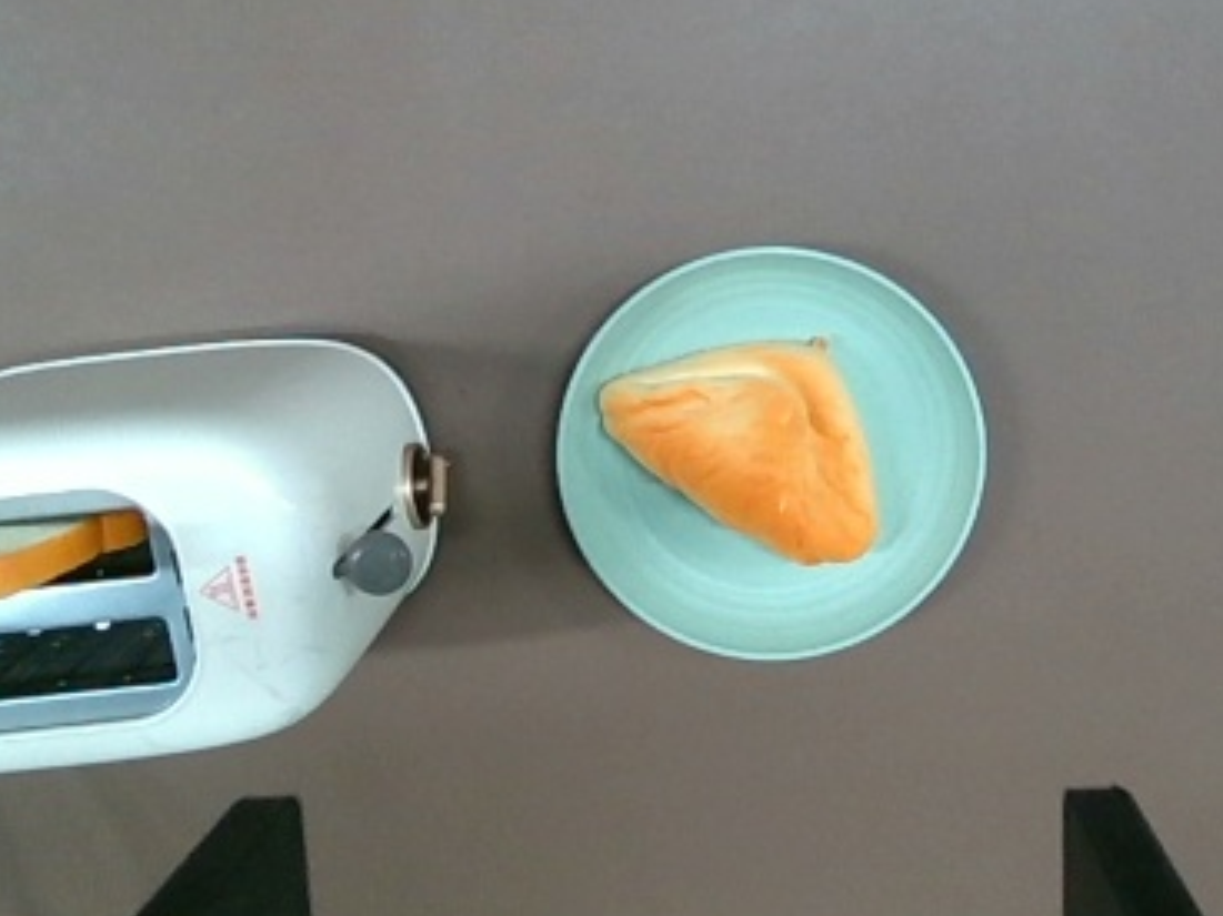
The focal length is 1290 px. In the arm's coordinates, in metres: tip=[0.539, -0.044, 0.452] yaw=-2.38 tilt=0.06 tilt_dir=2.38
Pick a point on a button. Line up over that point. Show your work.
Button: at (381, 564)
Where the gripper would land: (757, 274)
Error right in the picture ≈ -0.139 m
Error up in the picture ≈ -0.085 m
Picture right, in the arm's axes = (cos(yaw), sin(yaw)) = (cos(-2.38), sin(-2.38)) = (-0.724, -0.690)
Picture up, in the arm's axes = (-sin(yaw), cos(yaw)) = (0.690, -0.724)
Move = error right * picture right + error up * picture up = -0.139 * (-0.724, -0.690) + (-0.085) * (0.690, -0.724) = (0.042, 0.157) m
Target = tip + move = (0.539, -0.044) + (0.042, 0.157) = (0.581, 0.113) m
Distance to move = sqrt(0.042^2 + 0.157^2) = 0.163 m
Lined up already (within 0.02 m)? 0.163 >= 0.02, so no
